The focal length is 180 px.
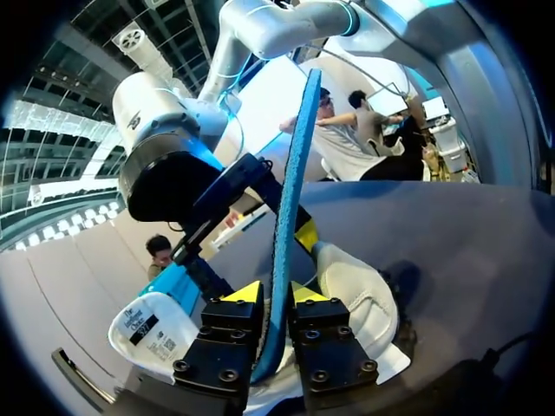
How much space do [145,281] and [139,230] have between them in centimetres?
71.5

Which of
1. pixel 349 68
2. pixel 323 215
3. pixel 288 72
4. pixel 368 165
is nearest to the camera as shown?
pixel 323 215

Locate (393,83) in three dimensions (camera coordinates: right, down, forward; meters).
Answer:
(1.360, -1.492, 1.406)

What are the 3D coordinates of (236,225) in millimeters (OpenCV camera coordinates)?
(-402, 139, 1818)

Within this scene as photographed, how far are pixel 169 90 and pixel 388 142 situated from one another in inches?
82.72

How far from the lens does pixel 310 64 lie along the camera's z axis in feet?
6.011

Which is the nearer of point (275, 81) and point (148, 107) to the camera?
point (148, 107)

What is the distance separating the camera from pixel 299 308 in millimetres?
78

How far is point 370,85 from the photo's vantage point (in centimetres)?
199.7

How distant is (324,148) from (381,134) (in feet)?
2.982

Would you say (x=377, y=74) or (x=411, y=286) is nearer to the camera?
(x=411, y=286)

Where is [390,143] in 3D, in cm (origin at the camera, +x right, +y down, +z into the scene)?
(125.8, -75.4, 163.1)

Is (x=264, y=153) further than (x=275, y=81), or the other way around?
(x=264, y=153)

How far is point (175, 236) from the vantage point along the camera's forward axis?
2.385 m

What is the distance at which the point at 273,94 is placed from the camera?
1.581m

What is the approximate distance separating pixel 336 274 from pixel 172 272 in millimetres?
593

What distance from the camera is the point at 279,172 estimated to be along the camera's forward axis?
2.195 metres

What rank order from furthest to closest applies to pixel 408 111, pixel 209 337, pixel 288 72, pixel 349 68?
pixel 349 68, pixel 408 111, pixel 288 72, pixel 209 337

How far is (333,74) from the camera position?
1.889 metres

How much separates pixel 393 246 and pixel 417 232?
4.1cm

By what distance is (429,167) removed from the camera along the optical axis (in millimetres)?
1347

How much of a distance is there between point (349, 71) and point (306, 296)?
2.972 meters

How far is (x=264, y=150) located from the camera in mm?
2000
